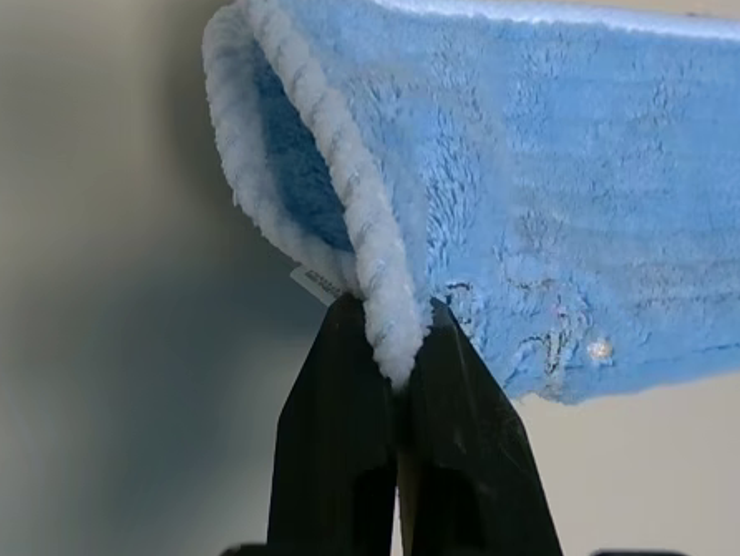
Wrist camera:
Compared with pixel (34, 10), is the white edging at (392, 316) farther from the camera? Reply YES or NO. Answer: NO.
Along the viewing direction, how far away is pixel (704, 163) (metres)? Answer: 0.18 metres.
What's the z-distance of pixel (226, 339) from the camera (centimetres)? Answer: 15 centimetres.
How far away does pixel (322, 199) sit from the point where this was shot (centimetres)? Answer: 12 centimetres.
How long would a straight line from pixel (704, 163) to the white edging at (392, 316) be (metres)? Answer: 0.13 metres.
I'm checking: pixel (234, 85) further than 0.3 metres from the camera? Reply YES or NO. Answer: NO.
